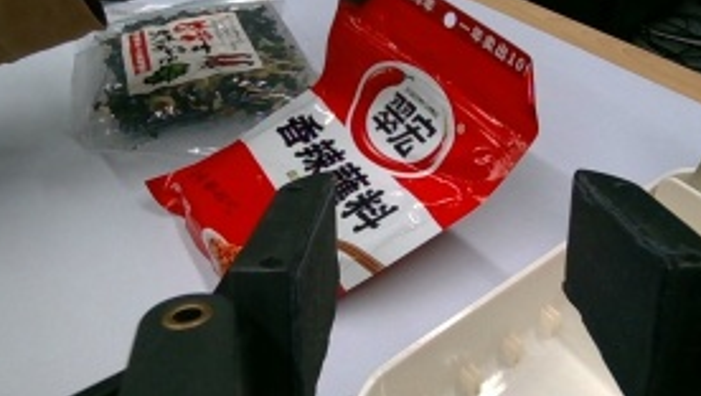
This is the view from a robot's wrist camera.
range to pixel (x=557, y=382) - 9.6 in
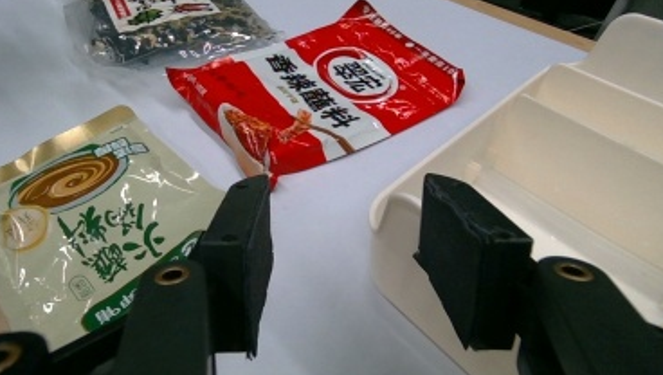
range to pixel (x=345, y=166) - 11.1 in
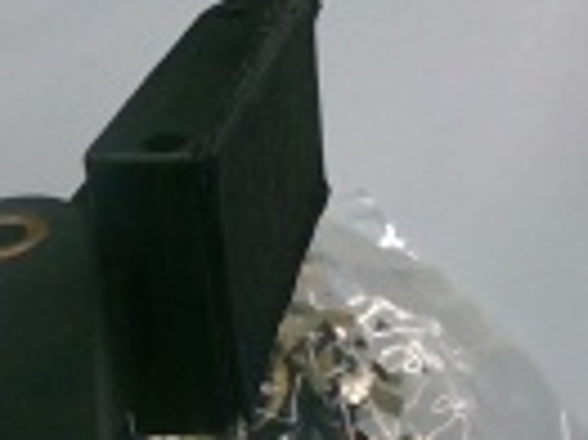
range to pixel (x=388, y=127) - 12.9 in
